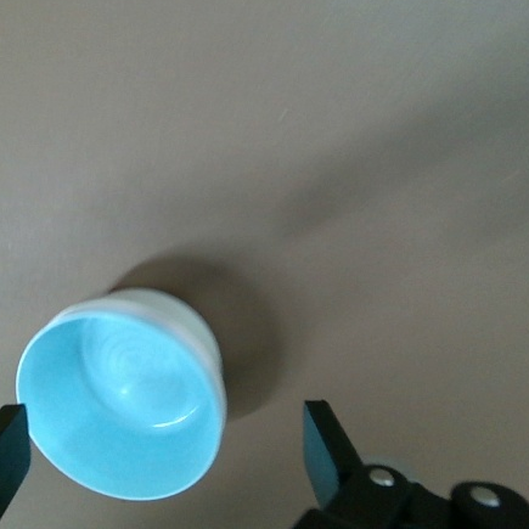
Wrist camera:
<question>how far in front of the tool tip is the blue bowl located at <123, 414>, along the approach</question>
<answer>Something like 12.5 cm.</answer>
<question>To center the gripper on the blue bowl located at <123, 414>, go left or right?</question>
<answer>Left, that's it.</answer>
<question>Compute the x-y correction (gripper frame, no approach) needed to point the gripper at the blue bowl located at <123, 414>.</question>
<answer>Move 3.5 cm to the left and 6.5 cm down.</answer>
